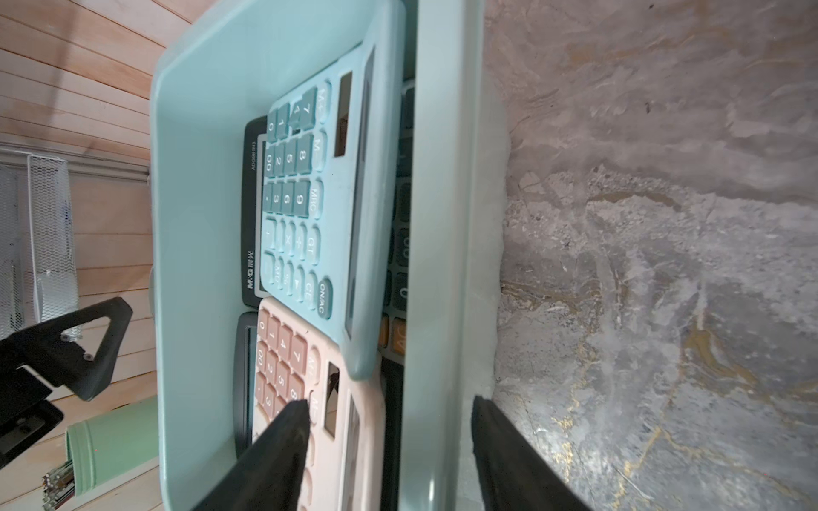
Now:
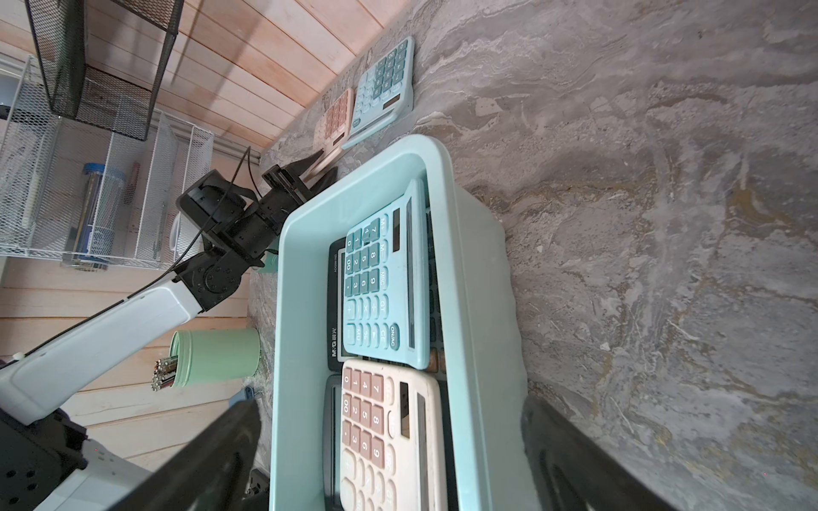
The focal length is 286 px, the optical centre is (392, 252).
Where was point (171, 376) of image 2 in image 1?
[68, 490]
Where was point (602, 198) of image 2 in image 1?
[540, 308]
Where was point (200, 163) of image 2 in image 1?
[54, 202]
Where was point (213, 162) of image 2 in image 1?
[80, 192]
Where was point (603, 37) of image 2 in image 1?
[531, 87]
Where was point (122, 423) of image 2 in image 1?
out of view
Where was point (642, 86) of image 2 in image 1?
[580, 167]
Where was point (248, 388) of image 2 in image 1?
hidden
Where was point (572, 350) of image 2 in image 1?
hidden
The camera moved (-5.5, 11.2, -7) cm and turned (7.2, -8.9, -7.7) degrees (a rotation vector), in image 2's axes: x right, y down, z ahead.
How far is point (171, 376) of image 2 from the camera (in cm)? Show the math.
In image 1: (68, 490)
Lens distortion: small, but non-square pixels can throw off triangulation
Depth by eye ~ 54.3 cm
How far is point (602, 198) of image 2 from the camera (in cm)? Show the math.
In image 1: (540, 308)
Lens distortion: small
Without the rotation = (540, 308) rotated by (-7.2, 8.9, 7.7) degrees = (596, 380)
Shift in y = 380 - 198 = 182 px
Pixels from centre = 380 - 252 = 128 px
Depth = (focal length * move down - pixels from centre * move ahead) / shift = (286 * 11.2 - 128 * (-7)) / 182 = (3203.2 - (-896)) / 182 = 4099.2 / 182 = 22.5 cm
